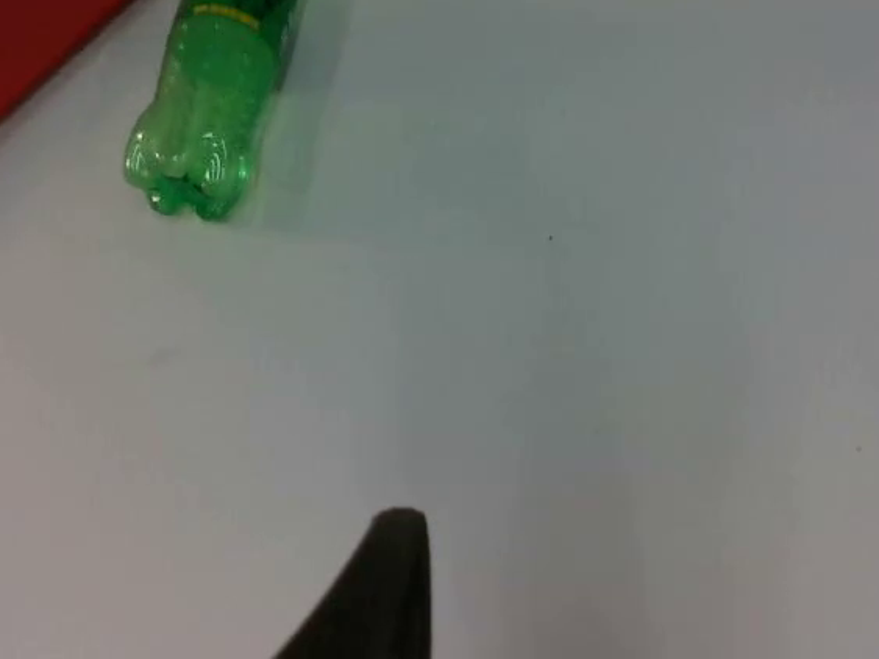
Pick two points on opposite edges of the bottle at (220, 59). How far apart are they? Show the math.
Real size ≈ 6.0 cm
Endpoints: (167, 44), (279, 76)
Size in pixels = √((279 − 167)² + (76 − 44)²) = 116 px
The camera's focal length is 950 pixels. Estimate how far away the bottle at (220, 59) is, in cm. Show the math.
Distance = focal length × real size / size in pixels = 950 × 6.0 / 116 = 49.1 cm
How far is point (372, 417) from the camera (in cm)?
46.2
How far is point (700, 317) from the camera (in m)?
0.487
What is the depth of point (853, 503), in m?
0.442
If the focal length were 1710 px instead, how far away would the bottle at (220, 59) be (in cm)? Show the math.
Distance = focal length × real size / size in pixels = 1710 × 6.0 / 116 = 88.4 cm
